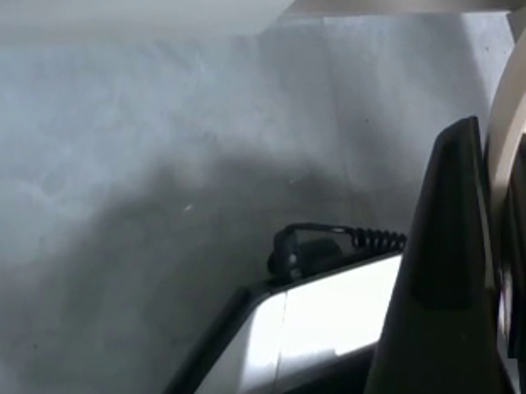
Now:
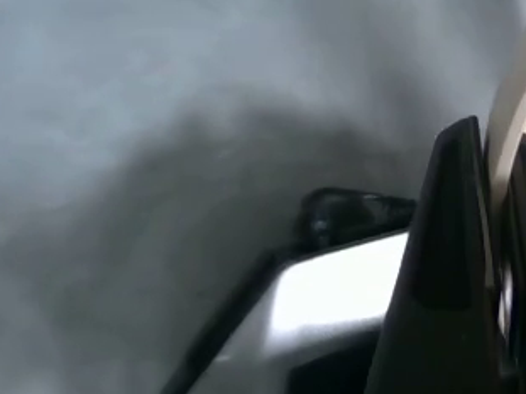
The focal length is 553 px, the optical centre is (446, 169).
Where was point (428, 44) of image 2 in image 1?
[389, 90]
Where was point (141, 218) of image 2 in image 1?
[114, 269]
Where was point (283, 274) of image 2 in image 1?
[258, 307]
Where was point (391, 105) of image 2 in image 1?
[356, 148]
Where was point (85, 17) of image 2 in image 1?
[59, 76]
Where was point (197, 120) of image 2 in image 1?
[168, 171]
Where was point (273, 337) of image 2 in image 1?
[250, 368]
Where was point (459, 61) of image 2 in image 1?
[418, 104]
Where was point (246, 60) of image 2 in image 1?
[215, 111]
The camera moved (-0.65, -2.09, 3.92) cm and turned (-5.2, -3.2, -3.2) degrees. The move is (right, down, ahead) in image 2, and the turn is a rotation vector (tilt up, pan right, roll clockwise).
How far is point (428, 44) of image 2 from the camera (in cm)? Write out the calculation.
In image 1: (389, 90)
Lens distortion: small
Without the rotation = (389, 90) rotated by (5.2, 3.2, 3.2) degrees = (425, 36)
Disparity in y = 36 - 44 = -8 px, too small to triangulate
Depth by eye ≈ 79.3 cm
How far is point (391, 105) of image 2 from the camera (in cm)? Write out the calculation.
In image 1: (356, 148)
Lens distortion: small
Without the rotation = (356, 148) rotated by (5.2, 3.2, 3.2) degrees = (390, 94)
Disparity in y = 94 - 105 = -11 px
Pixels from centre = 94 - 169 = -75 px
Depth = (focal length * move down - pixels from centre * move ahead) / disparity = (553 * (-2.09) - (-75) * 3.92) / (-11) = (-1155.77 - (-294)) / (-11) = -861.77 / (-11) = 78.3 cm
